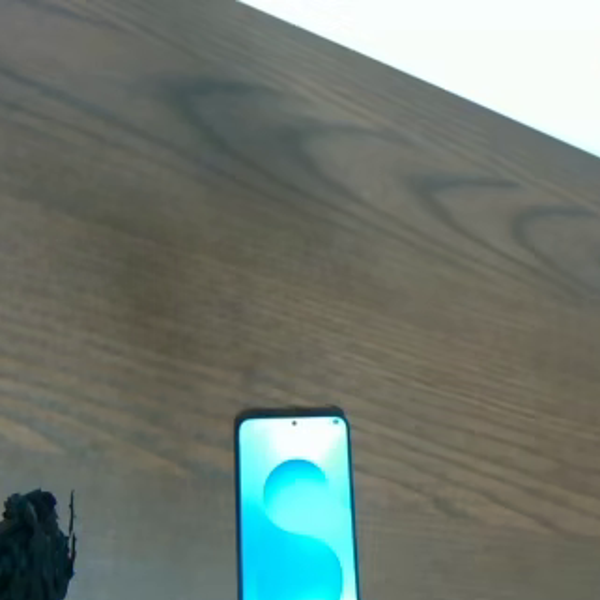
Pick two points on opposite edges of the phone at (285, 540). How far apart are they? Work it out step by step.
Physical span ≈ 7.3 cm
Edges: (237, 542), (353, 539)
Span in the image = √((353 - 237)² + (542 - 539)²) = 116 px
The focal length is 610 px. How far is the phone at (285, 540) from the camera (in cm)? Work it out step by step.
Depth = focal length × physical span / span in the image = 610 × 7.3 / 116 = 38.4 cm
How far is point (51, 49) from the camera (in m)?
0.39
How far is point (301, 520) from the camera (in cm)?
37.8
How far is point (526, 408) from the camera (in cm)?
47.5
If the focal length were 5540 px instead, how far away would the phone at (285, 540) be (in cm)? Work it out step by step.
Depth = focal length × physical span / span in the image = 5540 × 7.3 / 116 = 348.6 cm
